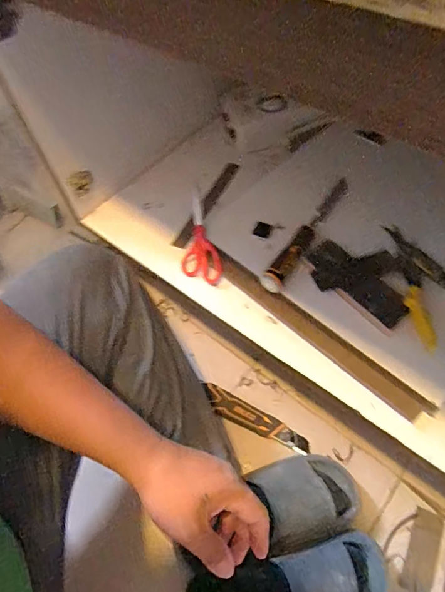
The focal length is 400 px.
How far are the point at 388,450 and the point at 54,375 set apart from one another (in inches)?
22.52

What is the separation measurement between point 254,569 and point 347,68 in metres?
0.880

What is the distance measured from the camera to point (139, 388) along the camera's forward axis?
0.508m

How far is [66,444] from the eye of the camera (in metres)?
0.354

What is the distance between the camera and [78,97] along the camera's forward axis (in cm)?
81.0

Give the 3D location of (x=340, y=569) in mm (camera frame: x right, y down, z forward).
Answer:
(163, 377, 547)

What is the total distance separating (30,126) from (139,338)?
0.622 metres

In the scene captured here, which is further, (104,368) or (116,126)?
(116,126)

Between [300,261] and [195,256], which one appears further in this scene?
[195,256]

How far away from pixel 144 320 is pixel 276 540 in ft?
1.161

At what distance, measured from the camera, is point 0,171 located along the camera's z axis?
95.9cm

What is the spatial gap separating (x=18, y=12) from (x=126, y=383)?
53.5 centimetres

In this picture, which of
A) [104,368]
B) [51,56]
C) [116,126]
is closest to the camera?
[104,368]

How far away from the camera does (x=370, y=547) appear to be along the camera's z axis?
566 millimetres

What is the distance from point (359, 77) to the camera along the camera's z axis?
2.547ft

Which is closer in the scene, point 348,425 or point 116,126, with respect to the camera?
point 348,425

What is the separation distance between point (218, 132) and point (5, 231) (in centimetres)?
65.3

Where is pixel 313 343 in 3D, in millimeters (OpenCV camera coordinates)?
(142, 74, 618)

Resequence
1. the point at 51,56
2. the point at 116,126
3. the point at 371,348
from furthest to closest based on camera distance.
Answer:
the point at 116,126 > the point at 51,56 > the point at 371,348

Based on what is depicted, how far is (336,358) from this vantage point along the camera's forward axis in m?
0.602

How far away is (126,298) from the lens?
51.9 centimetres

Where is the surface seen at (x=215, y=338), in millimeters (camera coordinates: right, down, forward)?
(-13, 87, 804)

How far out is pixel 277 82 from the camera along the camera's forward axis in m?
0.825
